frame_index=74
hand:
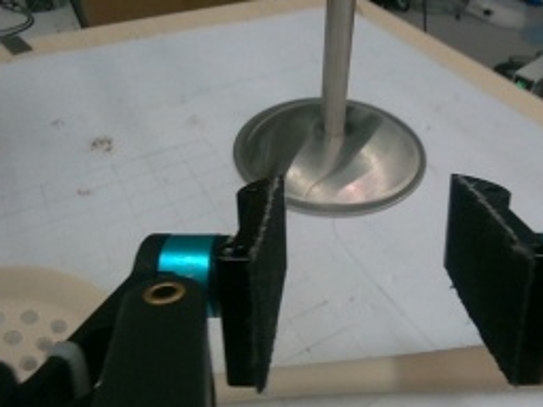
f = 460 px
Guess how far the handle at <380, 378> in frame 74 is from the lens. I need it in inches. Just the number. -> 8.5
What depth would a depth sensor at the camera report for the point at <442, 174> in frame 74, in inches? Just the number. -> 13.1
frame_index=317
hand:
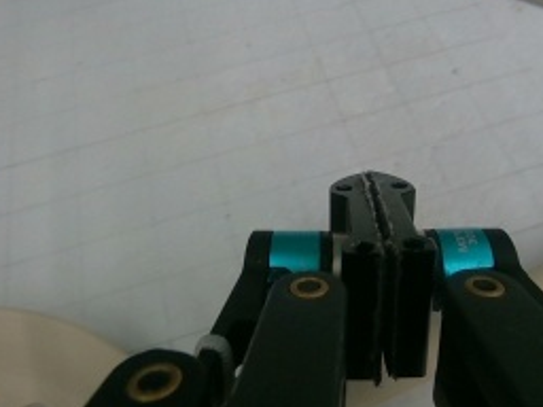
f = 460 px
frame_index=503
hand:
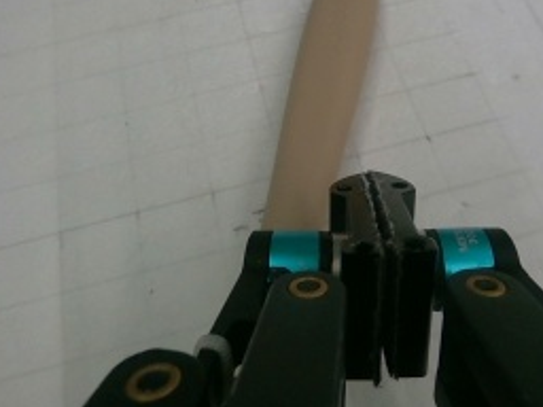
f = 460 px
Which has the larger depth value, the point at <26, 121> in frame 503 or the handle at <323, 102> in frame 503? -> point at <26, 121> in frame 503
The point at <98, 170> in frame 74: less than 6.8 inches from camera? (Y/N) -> N
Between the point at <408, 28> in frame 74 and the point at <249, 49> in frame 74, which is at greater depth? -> point at <408, 28> in frame 74
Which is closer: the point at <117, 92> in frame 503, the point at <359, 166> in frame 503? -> point at <359, 166> in frame 503
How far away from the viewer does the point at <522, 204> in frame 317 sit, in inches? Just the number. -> 5.3
